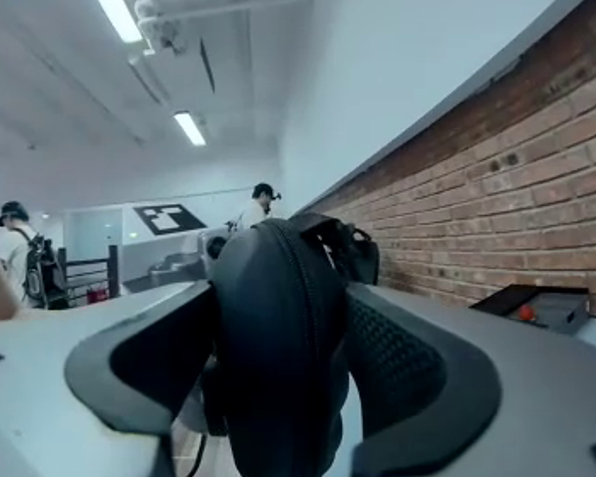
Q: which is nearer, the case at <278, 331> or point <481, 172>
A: The case at <278, 331> is nearer the lens.
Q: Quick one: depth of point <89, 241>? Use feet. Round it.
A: 12 ft, roughly.
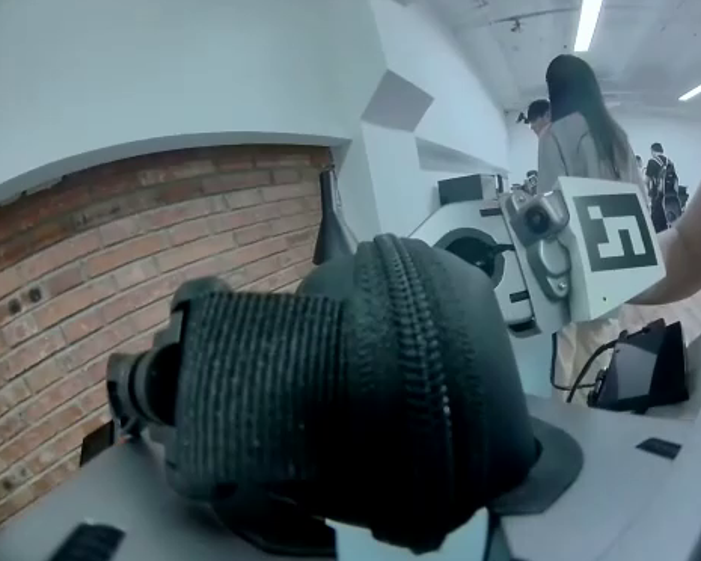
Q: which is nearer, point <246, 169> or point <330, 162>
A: Point <246, 169> is nearer the lens.
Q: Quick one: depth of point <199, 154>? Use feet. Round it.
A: 2 ft, roughly.
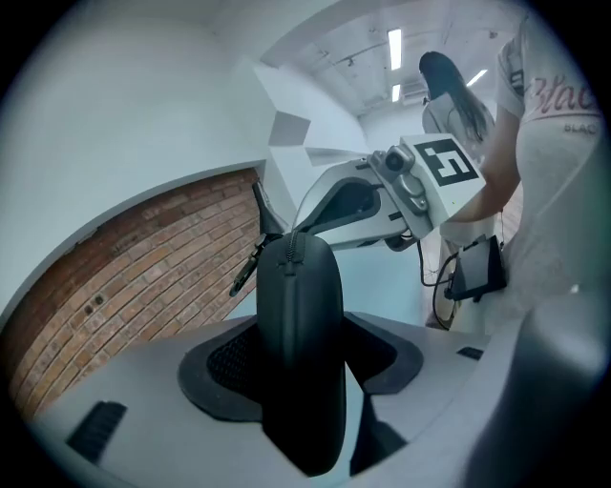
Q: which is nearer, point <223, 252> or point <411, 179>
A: Point <411, 179> is nearer the lens.
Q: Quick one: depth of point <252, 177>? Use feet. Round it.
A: 3 ft, roughly.
